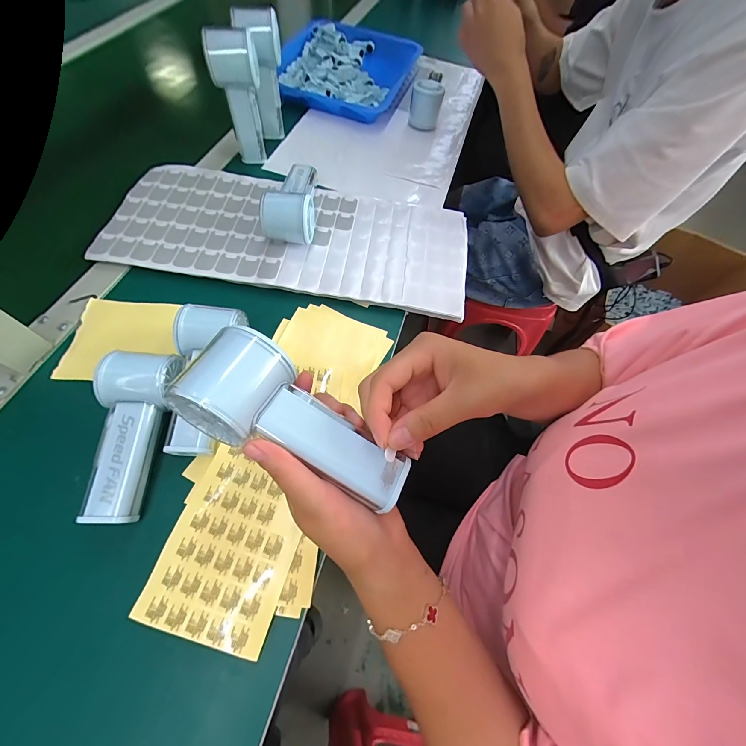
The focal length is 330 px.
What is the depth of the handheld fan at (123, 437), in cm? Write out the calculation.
Endpoints: (144, 354), (94, 524)
Real span ≈ 16.2 cm
Span in the image = √((144 - 94)² + (524 - 354)²) = 177 px
Depth = focal length × real span / span in the image = 330 × 16.2 / 177 = 30.2 cm
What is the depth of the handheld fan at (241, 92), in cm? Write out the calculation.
Endpoints: (223, 27), (257, 164)
Real span ≈ 20.5 cm
Span in the image = √((257 - 223)² + (164 - 27)²) = 141 px
Depth = focal length × real span / span in the image = 330 × 20.5 / 141 = 48.0 cm
